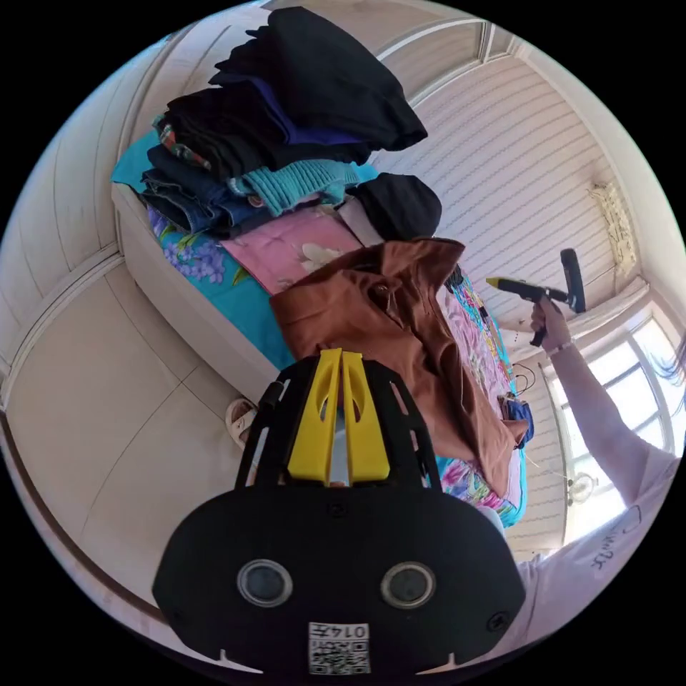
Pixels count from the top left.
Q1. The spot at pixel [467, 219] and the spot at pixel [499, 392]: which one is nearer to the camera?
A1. the spot at pixel [499, 392]

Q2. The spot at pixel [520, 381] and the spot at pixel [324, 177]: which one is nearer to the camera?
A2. the spot at pixel [324, 177]

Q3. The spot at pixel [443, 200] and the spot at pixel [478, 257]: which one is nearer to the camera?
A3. the spot at pixel [443, 200]

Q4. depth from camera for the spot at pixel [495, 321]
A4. 2.11 metres

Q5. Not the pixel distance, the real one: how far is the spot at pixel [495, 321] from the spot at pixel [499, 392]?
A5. 1.63 metres

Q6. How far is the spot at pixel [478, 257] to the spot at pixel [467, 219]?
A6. 0.45 metres

